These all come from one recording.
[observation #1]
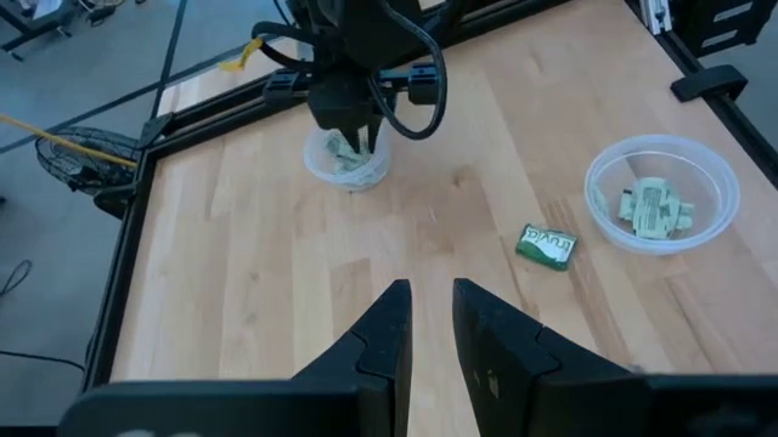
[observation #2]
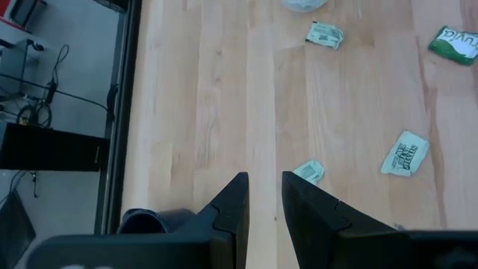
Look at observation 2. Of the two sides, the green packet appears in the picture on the right.
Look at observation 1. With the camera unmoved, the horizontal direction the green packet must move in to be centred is left.
